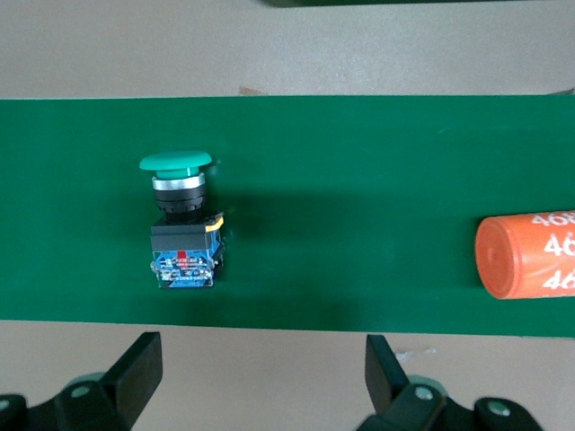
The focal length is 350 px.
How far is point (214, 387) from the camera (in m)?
0.331
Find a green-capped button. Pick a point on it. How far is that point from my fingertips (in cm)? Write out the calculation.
Where the fingertips would meet: at (266, 343), depth ~ 16.4 cm
Green-capped button: at (174, 165), depth ~ 19.3 cm
Forward = object depth - fingertip depth = 19.3 - 16.4 = 2.9 cm
Right of the fingertips ~ -5.3 cm
Down from the fingertips ~ -8.8 cm
Total distance = sqrt(forward**2 + right**2 + down**2) = sqrt(2.9**2 + (-5.3)**2 + (-8.8)**2) = 10.7 cm
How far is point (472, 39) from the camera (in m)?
0.251
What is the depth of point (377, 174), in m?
0.207
